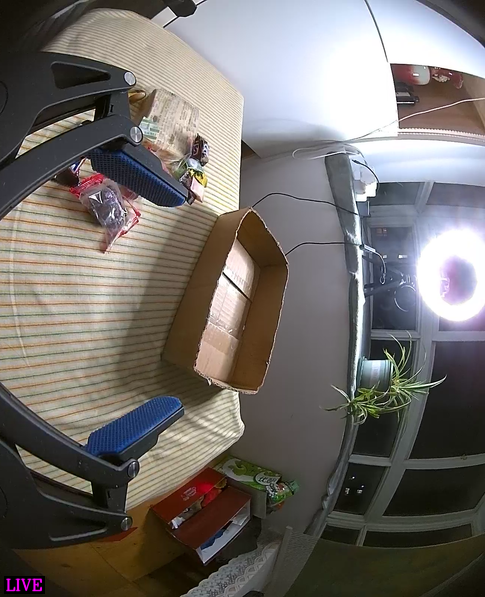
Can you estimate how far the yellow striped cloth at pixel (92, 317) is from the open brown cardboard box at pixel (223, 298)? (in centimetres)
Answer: around 21.1 centimetres
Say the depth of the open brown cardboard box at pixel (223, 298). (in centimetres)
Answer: around 36.7 centimetres
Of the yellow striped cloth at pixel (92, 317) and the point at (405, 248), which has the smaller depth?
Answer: the yellow striped cloth at pixel (92, 317)
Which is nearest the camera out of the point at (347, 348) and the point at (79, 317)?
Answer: the point at (79, 317)
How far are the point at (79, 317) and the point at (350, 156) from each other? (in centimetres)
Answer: around 82.3 centimetres
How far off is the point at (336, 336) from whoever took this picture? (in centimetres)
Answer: around 60.3 centimetres
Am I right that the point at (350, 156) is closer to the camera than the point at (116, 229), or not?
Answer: no
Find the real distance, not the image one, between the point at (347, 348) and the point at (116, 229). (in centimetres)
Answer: around 59.8 centimetres
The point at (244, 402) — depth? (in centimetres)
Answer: around 75.2 centimetres
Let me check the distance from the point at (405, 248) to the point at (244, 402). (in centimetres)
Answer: around 122.6 centimetres
